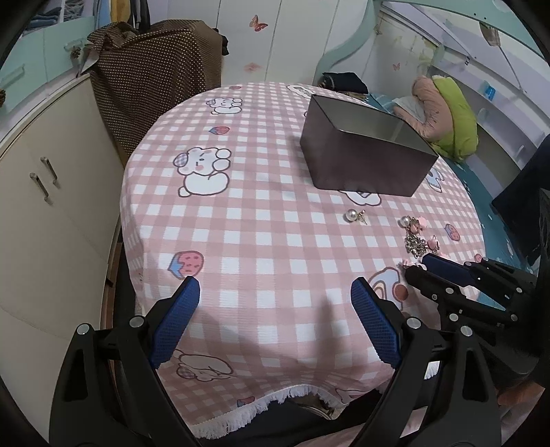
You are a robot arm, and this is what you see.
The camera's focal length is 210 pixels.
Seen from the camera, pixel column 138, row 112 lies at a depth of 25.4in.
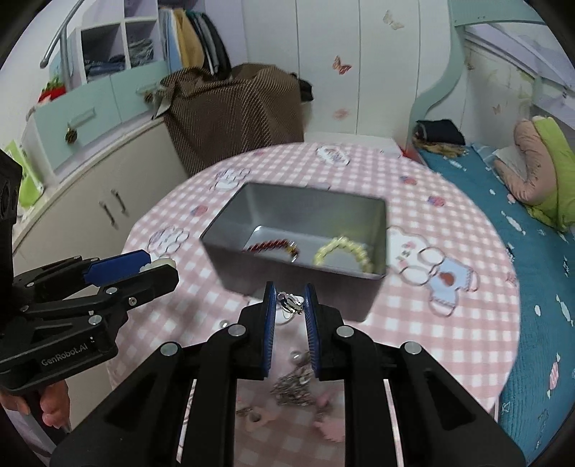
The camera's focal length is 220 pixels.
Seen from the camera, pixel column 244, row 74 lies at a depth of 40.5in.
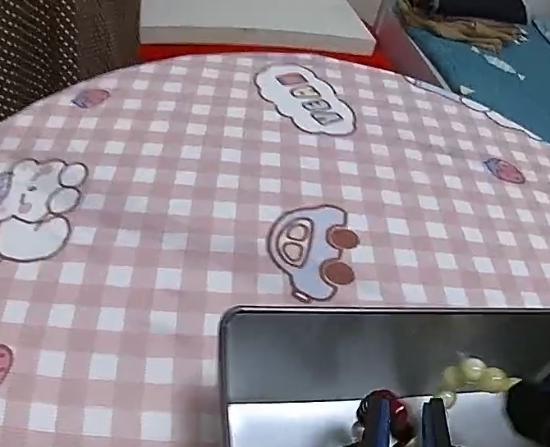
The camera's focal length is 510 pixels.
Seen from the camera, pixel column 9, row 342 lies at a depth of 7.8in.
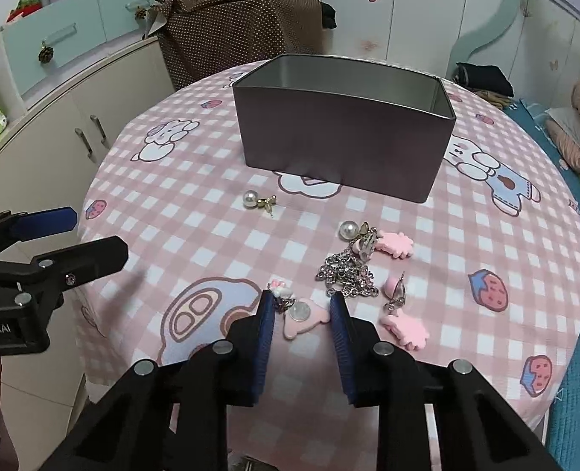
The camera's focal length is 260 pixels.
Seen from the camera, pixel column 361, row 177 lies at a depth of 6.8in.
